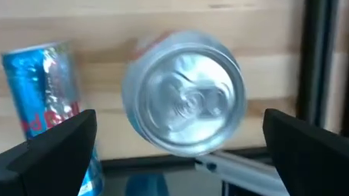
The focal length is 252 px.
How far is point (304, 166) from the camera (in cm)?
8.0
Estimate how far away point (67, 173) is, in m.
0.080
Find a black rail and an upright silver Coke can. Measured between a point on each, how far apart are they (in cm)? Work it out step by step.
Black rail: at (323, 35), depth: about 25.3 cm
Upright silver Coke can: at (184, 100), depth: about 14.6 cm
Gap across the image: about 16.2 cm
Depth gap = 25.3 - 14.6 = 10.7 cm
Distance = sqrt(gap across the image^2 + depth gap^2) = sqrt(16.2^2 + 10.7^2) = 19.4 cm
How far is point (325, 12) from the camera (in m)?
0.246
